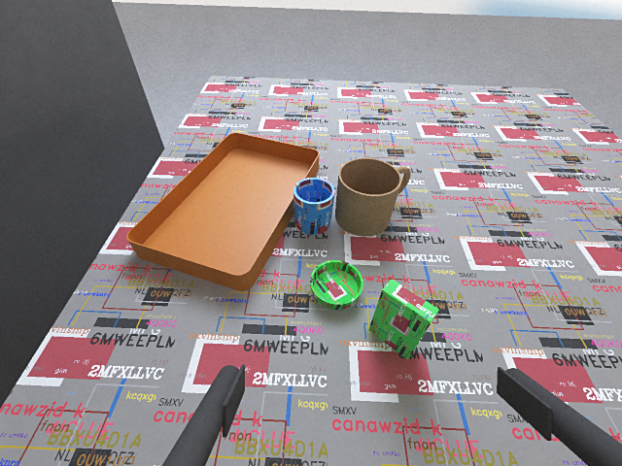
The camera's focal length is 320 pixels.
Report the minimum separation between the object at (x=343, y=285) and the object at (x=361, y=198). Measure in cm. 6.4
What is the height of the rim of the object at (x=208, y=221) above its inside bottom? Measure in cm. 3.1
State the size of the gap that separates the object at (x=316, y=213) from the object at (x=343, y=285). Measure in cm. 6.1
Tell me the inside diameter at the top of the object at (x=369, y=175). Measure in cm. 7.8
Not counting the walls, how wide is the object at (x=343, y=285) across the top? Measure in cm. 5.8
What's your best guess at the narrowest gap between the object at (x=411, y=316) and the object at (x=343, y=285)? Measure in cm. 2.9
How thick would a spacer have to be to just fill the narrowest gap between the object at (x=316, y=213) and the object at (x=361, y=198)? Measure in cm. 0.6
